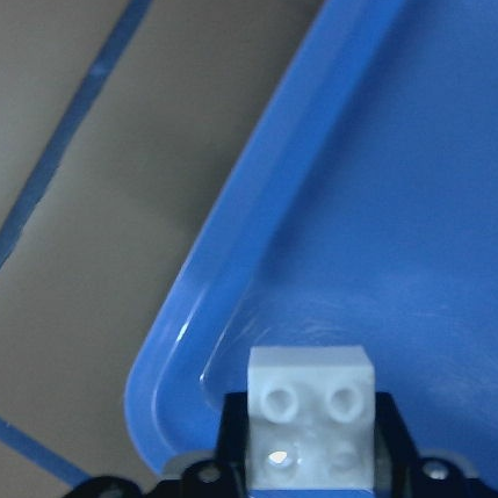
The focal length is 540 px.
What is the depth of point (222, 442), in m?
0.125
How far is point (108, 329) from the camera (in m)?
0.254
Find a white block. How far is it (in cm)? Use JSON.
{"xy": [310, 394], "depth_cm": 13.7}
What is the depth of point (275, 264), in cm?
24.3
